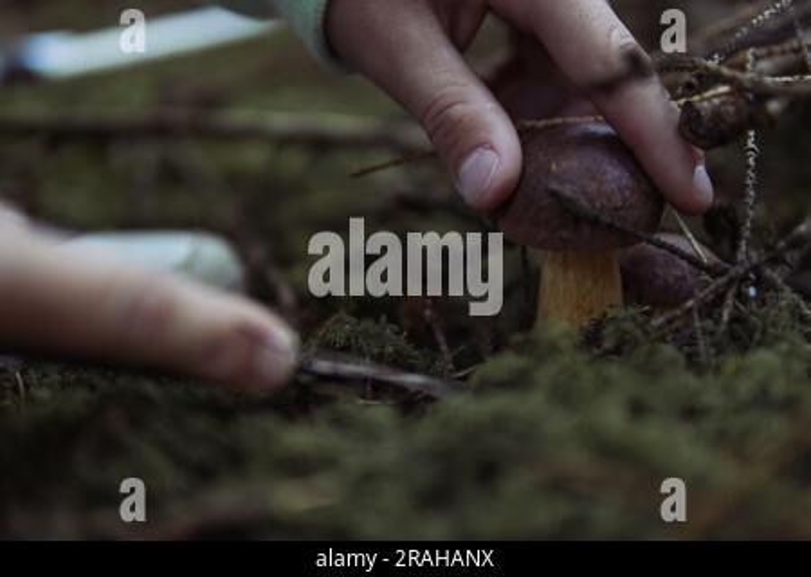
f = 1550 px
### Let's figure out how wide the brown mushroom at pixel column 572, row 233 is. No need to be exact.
4 cm.

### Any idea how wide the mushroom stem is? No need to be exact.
2 cm.

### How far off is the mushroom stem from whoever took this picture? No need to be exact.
44 cm.

